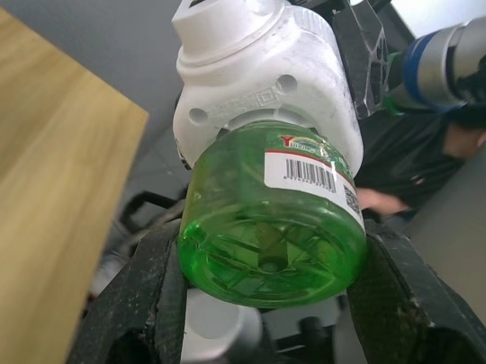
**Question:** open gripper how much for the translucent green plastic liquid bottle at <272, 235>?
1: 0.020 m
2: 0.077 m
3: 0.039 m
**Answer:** 3

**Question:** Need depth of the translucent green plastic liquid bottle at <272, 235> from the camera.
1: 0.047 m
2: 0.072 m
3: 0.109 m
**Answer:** 2

